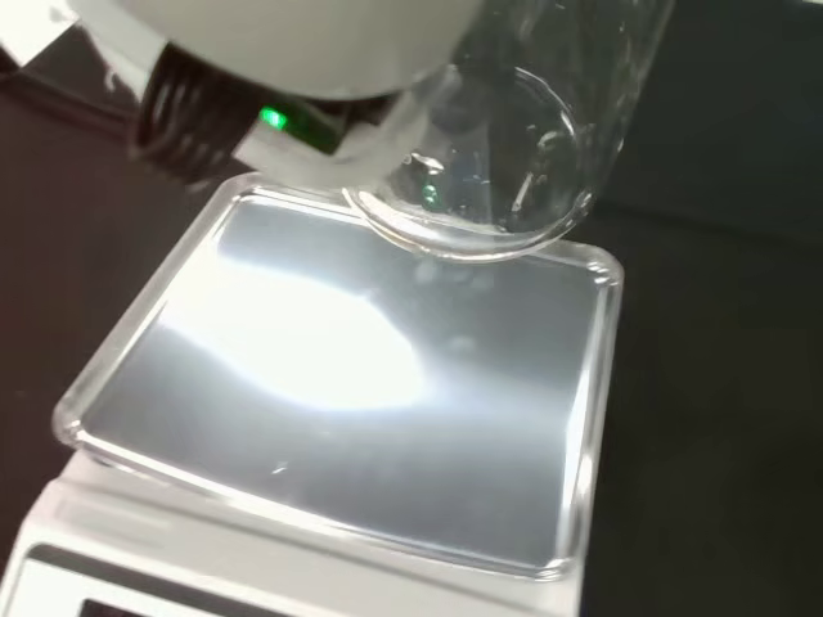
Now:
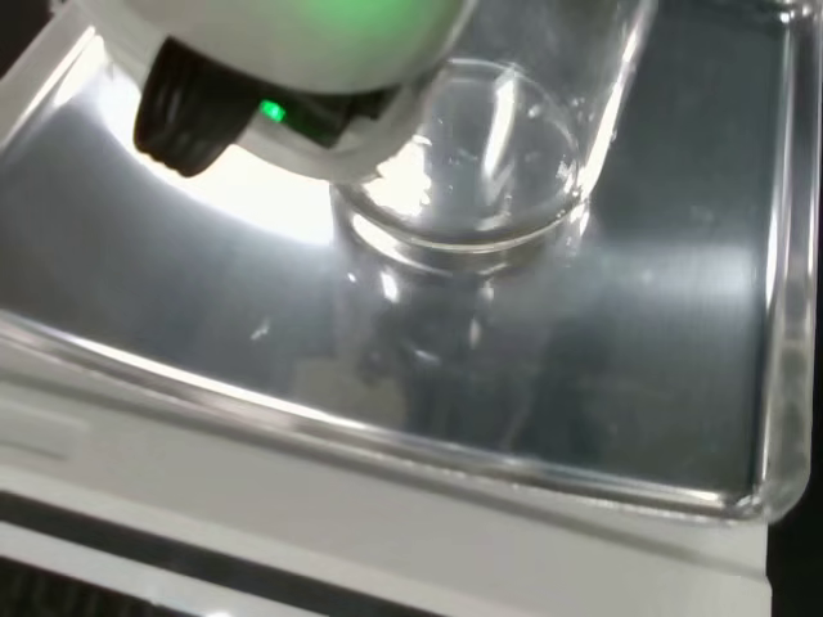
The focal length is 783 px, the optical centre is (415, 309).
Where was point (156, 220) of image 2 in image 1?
[217, 400]
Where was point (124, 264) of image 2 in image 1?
[197, 426]
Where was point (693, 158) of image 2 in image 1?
[540, 368]
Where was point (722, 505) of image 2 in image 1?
[538, 572]
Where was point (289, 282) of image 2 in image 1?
[296, 438]
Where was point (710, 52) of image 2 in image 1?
[556, 301]
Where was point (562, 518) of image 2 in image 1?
[454, 586]
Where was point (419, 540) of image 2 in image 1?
[368, 597]
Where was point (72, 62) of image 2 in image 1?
[166, 299]
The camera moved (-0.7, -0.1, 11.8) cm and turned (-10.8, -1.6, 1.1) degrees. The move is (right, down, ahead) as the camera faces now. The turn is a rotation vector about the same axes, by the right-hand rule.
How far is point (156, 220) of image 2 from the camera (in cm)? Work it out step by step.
Same point in image 1: (217, 400)
Lens distortion: small
With the camera's turn undone = (217, 400) rotated by (10.8, 1.6, -1.1) degrees = (241, 255)
Shift in x = 241 - 156 = 85 px
Pixels from centre = 241 - 415 = -174 px
Depth = (focal length * move right - pixels from centre * move ahead) / shift = (783 * (-0.7) - (-174) * 11.8) / 85 = (-548.1 - (-2053.2)) / 85 = 1505.1 / 85 = 17.7 cm
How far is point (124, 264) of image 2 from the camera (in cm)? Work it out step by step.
Same point in image 1: (197, 426)
Lens distortion: small
With the camera's turn undone = (197, 426) rotated by (10.8, 1.6, -1.1) degrees = (223, 281)
Shift in x = 223 - 124 = 99 px
Pixels from centre = 223 - 415 = -192 px
Depth = (focal length * move right - pixels from centre * move ahead) / shift = (783 * (-0.7) - (-192) * 11.8) / 99 = (-548.1 - (-2265.6)) / 99 = 1717.5 / 99 = 17.3 cm
